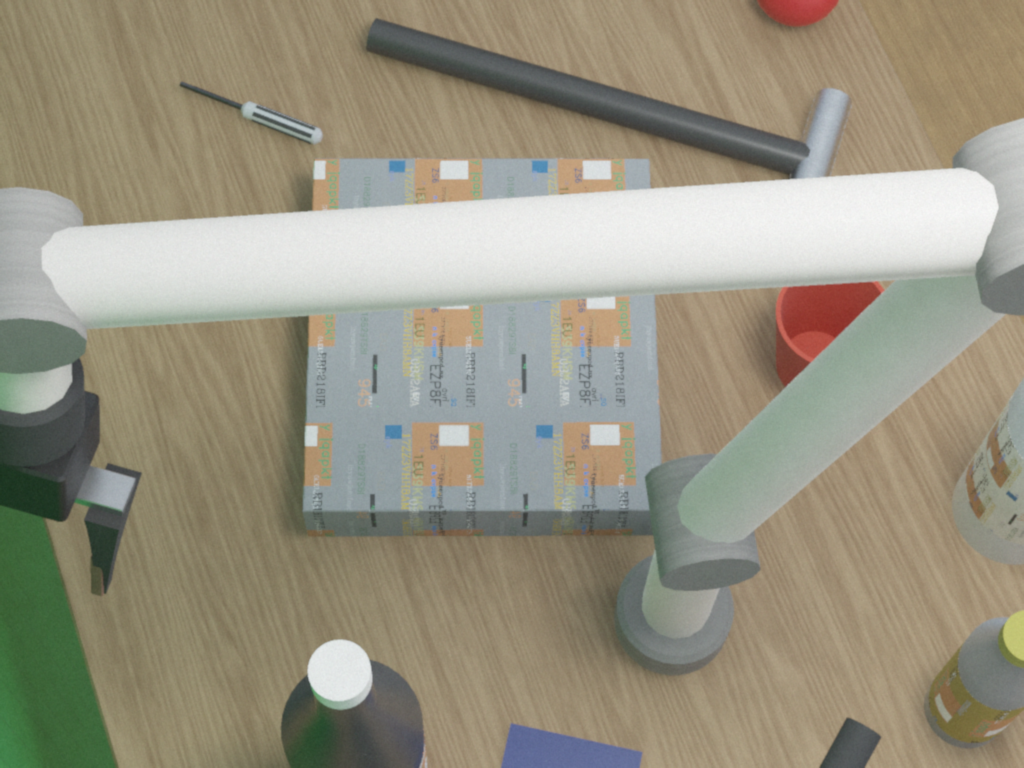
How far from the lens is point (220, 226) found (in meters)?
0.843

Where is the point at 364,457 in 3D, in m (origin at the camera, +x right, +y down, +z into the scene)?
(-0.094, 0.047, 1.292)

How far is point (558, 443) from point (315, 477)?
0.510ft

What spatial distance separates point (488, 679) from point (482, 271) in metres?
0.518

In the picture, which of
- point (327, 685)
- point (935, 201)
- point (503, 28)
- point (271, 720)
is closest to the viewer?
point (935, 201)

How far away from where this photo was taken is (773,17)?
1.462 meters

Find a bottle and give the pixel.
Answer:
(352, 714)

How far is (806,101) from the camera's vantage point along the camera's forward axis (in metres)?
1.459

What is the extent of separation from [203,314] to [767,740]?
22.64 inches

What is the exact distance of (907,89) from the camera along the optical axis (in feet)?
7.553

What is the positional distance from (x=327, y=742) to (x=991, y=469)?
1.494 ft

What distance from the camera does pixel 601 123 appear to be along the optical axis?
1.448 metres

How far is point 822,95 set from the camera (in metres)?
1.433

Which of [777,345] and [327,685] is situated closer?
[327,685]

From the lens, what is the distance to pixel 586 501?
1.283 meters

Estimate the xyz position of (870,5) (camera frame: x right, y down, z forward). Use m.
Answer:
(0.413, -0.436, 2.345)

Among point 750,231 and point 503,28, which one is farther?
point 503,28

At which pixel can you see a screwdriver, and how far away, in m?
(267, 117), 1.431 m

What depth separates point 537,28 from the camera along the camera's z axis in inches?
58.20
